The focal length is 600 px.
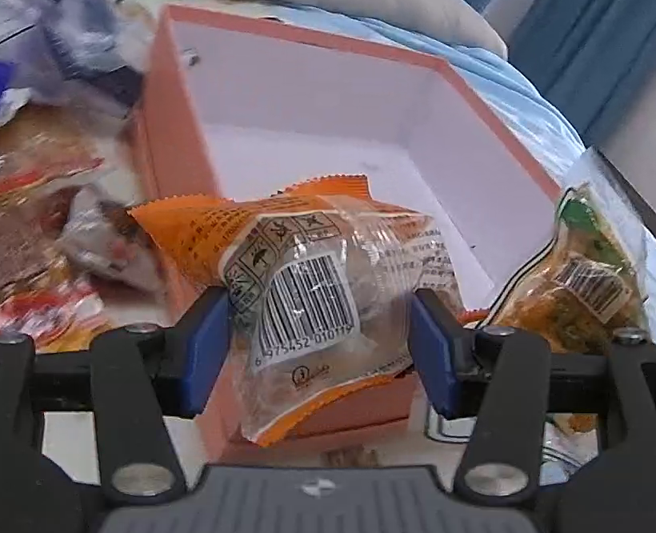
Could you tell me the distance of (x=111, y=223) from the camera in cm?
37.5

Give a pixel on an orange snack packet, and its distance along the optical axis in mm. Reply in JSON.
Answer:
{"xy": [315, 277], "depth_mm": 145}

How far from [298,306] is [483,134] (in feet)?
1.501

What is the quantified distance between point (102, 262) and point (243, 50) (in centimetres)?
25.1

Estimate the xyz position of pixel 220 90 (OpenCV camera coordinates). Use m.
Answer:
(-0.101, -0.161, 0.532)

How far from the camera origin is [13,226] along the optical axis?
34.2cm

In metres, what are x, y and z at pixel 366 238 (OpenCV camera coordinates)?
(0.010, -0.007, 0.154)

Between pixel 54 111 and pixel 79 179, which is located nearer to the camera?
pixel 79 179

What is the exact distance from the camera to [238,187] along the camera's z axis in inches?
20.20

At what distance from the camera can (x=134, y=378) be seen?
0.086 metres

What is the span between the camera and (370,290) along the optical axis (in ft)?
0.483

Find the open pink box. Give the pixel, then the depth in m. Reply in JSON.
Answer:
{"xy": [179, 93], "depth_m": 0.377}

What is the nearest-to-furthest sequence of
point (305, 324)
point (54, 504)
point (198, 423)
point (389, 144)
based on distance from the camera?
point (54, 504) < point (305, 324) < point (198, 423) < point (389, 144)

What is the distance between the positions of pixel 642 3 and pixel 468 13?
145.4cm

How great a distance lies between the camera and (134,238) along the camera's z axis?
0.392m

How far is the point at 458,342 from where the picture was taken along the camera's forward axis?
0.374 feet

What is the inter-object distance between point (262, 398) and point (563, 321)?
0.112m

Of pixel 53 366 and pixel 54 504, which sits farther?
pixel 53 366

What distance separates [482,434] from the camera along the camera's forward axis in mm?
74
